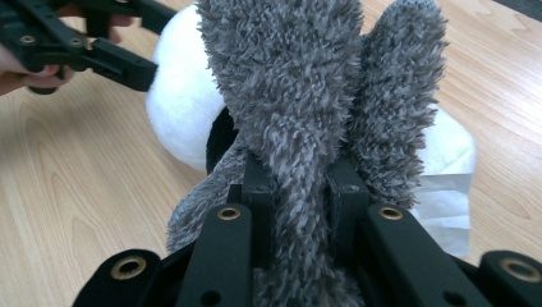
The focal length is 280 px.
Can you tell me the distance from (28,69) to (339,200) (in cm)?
19.5

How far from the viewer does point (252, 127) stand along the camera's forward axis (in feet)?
0.286

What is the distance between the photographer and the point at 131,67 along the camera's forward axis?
0.581 feet

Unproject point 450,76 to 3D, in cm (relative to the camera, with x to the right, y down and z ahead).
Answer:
(17.4, -7.4, 26.7)

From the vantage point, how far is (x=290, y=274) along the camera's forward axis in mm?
75

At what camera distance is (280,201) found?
0.080 meters

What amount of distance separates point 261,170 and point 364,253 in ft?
0.119

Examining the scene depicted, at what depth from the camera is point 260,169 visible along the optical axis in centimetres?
8.5

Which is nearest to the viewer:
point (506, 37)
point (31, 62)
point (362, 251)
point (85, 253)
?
point (362, 251)

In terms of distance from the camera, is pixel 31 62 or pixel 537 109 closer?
pixel 31 62

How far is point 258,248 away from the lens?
0.075m

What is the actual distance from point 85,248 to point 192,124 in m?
0.160

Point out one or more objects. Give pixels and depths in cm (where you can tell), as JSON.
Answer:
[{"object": "grey fuzzy cloth", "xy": [288, 83], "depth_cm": 8.2}, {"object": "white sewn-in label", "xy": [442, 206]}, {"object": "plush", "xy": [182, 108], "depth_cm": 17.4}]

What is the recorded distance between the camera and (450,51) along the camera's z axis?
0.916ft

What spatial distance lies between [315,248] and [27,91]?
404 mm

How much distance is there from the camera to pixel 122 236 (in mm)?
236

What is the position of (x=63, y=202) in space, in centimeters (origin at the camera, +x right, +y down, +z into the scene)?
(-19.3, 4.6, 25.7)

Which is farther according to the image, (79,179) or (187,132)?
(79,179)
